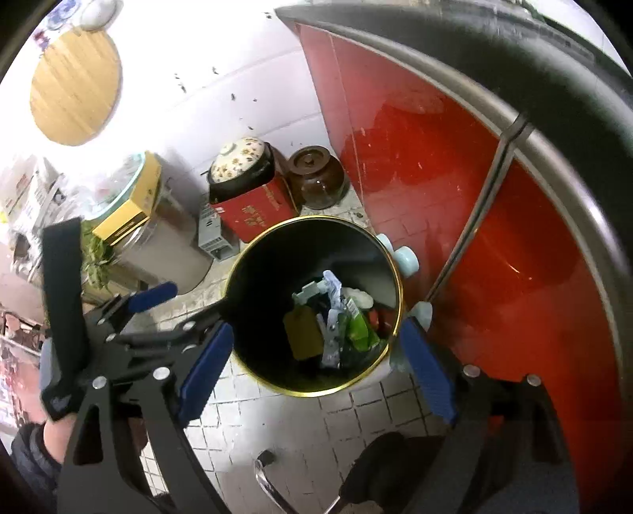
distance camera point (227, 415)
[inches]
27.5 in
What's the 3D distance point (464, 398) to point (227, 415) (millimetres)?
896 mm
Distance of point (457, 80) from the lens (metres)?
0.116 m
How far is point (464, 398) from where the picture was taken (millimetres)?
60 mm
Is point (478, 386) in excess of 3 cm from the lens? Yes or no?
yes
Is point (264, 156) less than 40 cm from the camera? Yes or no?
no
